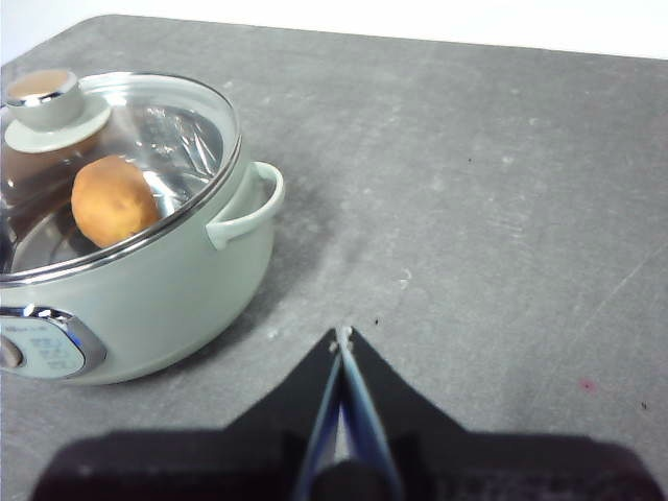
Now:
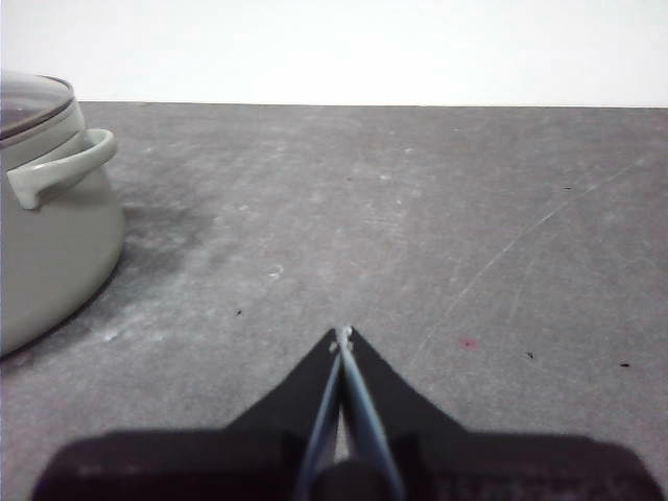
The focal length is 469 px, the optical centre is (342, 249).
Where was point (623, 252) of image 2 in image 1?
out of view
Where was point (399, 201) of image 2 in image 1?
[522, 197]
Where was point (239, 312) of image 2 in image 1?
[376, 322]
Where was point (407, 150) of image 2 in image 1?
[532, 121]
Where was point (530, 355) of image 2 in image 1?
[644, 406]
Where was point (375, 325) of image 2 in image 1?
[500, 353]
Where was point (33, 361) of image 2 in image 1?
[215, 352]
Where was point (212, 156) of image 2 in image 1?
[329, 114]
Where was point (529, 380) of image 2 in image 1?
[640, 433]
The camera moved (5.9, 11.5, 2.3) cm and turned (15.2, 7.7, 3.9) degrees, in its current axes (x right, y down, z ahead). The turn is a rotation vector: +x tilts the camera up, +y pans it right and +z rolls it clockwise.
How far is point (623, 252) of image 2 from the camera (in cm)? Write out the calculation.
Match in image 1: out of view, so can't triangulate
Estimated depth ~ 37.3 cm
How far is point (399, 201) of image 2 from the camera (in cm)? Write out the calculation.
Match in image 1: (522, 197)
Lens distortion: small
With the camera's turn undone = (522, 197) rotated by (-15.2, -7.7, -3.9) degrees = (453, 312)
Disparity in y = 312 - 201 = 111 px
Pixels from centre = 312 - 249 = 63 px
Depth = (focal length * move down - pixels from centre * move ahead) / disparity = (469 * 11.5 - 63 * 2.3) / 111 = (5393.5 - 144.9) / 111 = 5248.6 / 111 = 47.3 cm
